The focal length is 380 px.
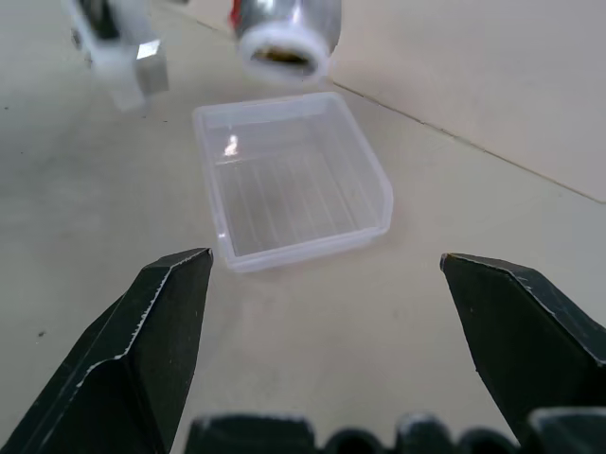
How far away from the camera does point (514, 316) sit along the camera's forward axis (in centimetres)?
7.2

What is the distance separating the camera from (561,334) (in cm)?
6.2

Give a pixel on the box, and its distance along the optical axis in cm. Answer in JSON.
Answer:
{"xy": [294, 180], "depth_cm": 26.9}

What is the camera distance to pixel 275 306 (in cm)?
21.2

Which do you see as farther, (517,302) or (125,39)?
(125,39)

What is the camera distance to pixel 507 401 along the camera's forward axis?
0.244ft

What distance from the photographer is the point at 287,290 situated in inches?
8.62

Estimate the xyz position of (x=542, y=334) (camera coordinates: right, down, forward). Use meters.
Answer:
(0.043, 0.019, 0.065)

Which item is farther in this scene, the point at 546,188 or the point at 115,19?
the point at 546,188

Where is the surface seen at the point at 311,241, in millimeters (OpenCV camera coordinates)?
(8, 9, 219)

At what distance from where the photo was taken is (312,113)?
0.286 m

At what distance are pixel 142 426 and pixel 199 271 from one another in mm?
37

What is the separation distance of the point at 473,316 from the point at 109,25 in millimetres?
154

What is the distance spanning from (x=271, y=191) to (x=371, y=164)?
0.072m

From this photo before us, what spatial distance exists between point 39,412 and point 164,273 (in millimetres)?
29

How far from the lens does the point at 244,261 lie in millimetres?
213

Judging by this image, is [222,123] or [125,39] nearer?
[125,39]

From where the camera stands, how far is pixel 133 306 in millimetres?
65
